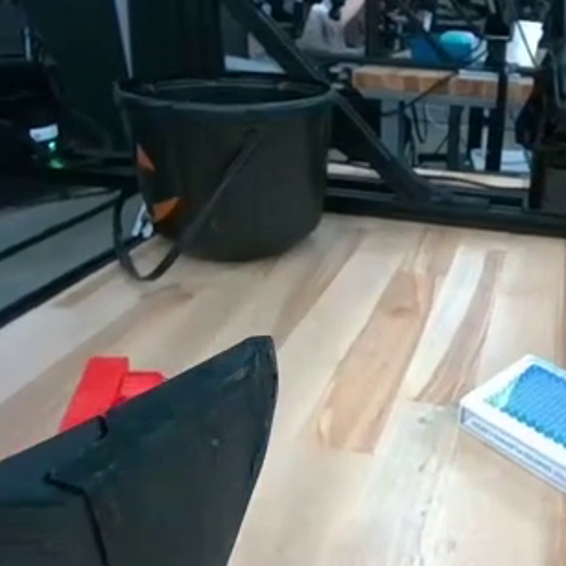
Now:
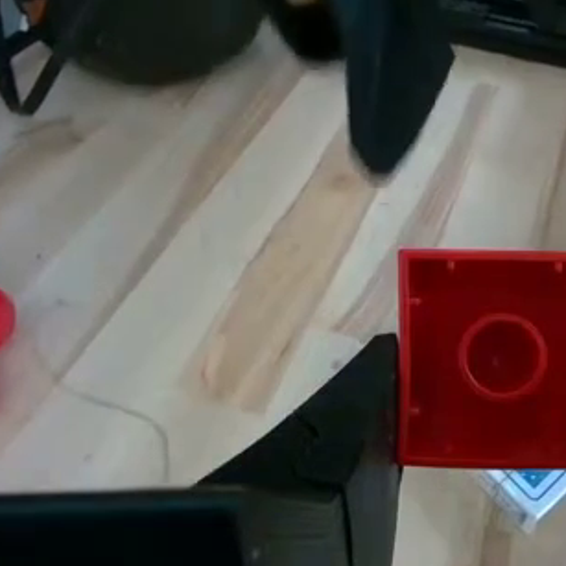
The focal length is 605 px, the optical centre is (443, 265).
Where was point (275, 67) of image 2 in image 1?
[331, 248]
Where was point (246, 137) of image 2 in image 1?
[319, 290]
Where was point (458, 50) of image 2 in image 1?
[469, 231]
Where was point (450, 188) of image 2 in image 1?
[484, 312]
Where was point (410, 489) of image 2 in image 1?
[498, 491]
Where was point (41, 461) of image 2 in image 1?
hidden
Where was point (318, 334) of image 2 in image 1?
[403, 403]
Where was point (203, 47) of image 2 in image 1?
[284, 230]
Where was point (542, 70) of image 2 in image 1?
[537, 240]
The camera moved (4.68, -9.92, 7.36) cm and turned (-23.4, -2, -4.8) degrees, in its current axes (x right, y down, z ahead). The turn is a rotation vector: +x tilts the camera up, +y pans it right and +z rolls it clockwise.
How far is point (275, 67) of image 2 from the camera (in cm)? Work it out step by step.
Match in image 1: (331, 248)
Lens distortion: small
Without the rotation = (331, 248) rotated by (23.4, 2, 4.8) degrees = (355, -26)
Disparity in y = -26 − 67 = -93 px
Pixels from centre = -26 − 265 = -291 px
Depth = (focal length × move down − pixels from centre × move ahead) / disparity = (605 × (-9.92) − (-291) × 7.36) / (-93) = (-6001.6 − (-2141.76)) / (-93) = -3859.84 / (-93) = 41.5 cm
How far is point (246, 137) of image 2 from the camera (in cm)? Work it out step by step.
Match in image 1: (319, 290)
Lens distortion: small
Without the rotation = (319, 290) rotated by (23.4, 2, 4.8) degrees = (342, 23)
Disparity in y = 23 − 137 = -114 px
Pixels from centre = 23 − 265 = -242 px
Depth = (focal length × move down − pixels from centre × move ahead) / disparity = (605 × (-9.92) − (-242) × 7.36) / (-114) = (-6001.6 − (-1781.12)) / (-114) = -4220.48 / (-114) = 37.0 cm
